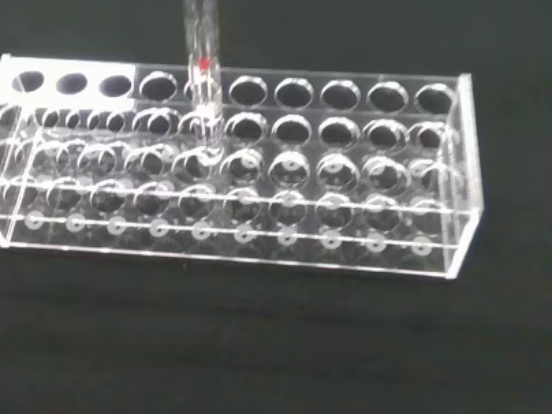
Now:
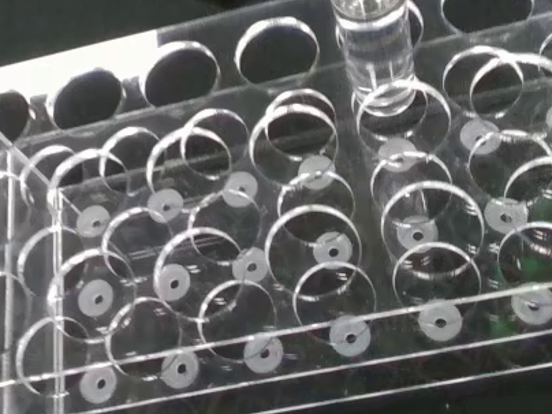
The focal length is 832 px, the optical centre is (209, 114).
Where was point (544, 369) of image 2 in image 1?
[242, 262]
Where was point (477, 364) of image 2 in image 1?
[213, 252]
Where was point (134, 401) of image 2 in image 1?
[49, 231]
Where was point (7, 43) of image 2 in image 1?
[33, 46]
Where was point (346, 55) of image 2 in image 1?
[186, 96]
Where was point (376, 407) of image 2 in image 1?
[159, 262]
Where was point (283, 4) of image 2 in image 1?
[168, 68]
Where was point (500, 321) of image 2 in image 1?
[225, 237]
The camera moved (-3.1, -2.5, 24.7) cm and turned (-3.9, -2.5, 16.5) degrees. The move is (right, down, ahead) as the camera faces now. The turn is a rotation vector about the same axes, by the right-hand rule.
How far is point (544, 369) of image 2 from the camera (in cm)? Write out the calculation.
Match in image 1: (242, 262)
Lens distortion: small
With the camera's turn undone = (242, 262) rotated by (3.9, 2.5, -16.5) degrees = (310, 185)
Parallax in x = 310 - 544 = -234 px
Pixels from centre = 310 - 209 = 101 px
Depth = (focal length · move right - pixels from centre · move ahead) / parallax = (832 · (-3.1) - 101 · 24.7) / (-234) = (-2579.2 - 2494.7) / (-234) = -5073.9 / (-234) = 21.7 cm
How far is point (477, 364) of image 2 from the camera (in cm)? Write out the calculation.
Match in image 1: (213, 252)
Lens distortion: small
With the camera's turn undone = (213, 252) rotated by (3.9, 2.5, -16.5) degrees = (279, 183)
Parallax in x = 279 - 477 = -198 px
Pixels from centre = 279 - 209 = 70 px
Depth = (focal length · move right - pixels from centre · move ahead) / parallax = (832 · (-3.1) - 70 · 24.7) / (-198) = (-2579.2 - 1729) / (-198) = -4308.2 / (-198) = 21.8 cm
